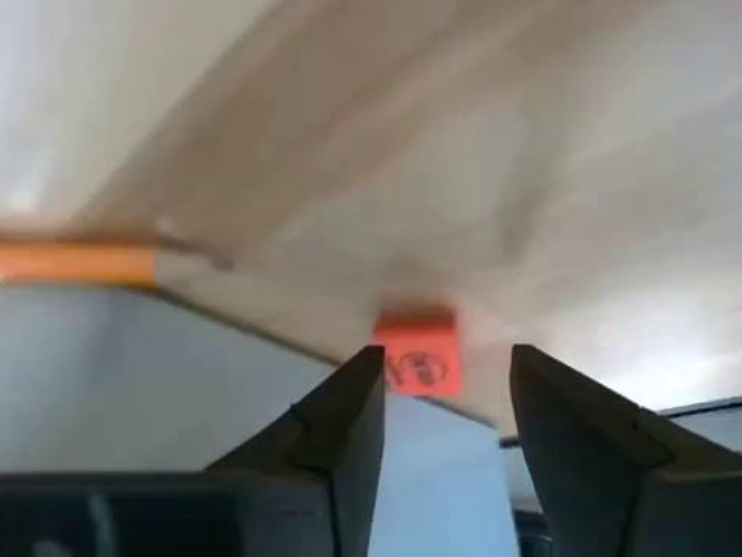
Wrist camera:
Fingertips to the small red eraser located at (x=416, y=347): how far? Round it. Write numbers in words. One centimetre
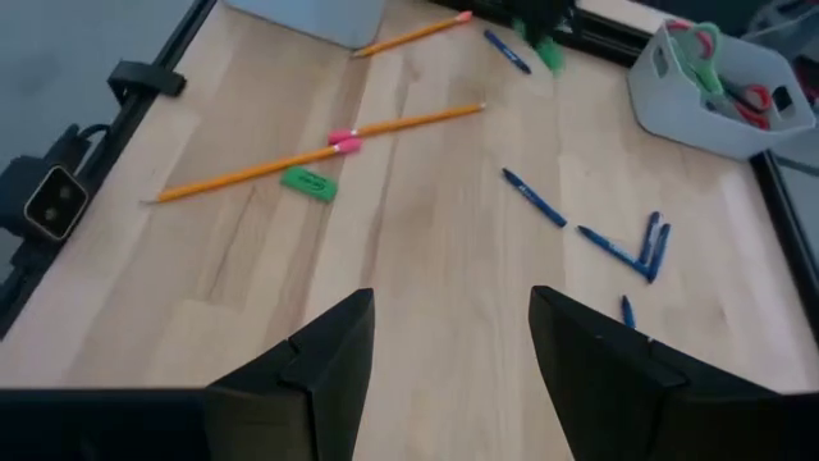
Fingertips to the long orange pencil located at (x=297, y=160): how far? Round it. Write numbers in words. Thirty-one centimetres
